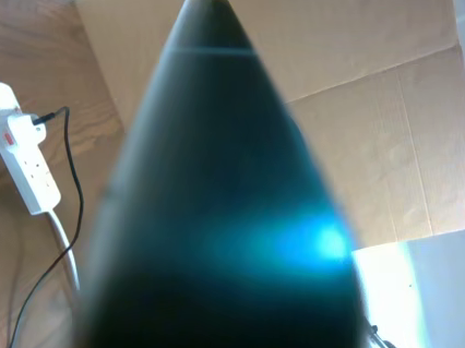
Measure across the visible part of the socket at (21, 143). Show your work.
Real size ≈ 7.1 cm
Edge pixels: (1, 154), (45, 132)
Size in the image = √((45 - 1)² + (154 - 132)²) = 49 px
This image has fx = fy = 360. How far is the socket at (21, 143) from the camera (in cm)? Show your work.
Depth = focal length · real size / size in the image = 360 · 7.1 / 49 = 52.2 cm
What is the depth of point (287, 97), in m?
0.828
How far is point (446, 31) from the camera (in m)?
0.709
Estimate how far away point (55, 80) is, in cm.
71.4
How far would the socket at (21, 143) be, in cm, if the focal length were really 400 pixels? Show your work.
Depth = focal length · real size / size in the image = 400 · 7.1 / 49 = 58.0 cm
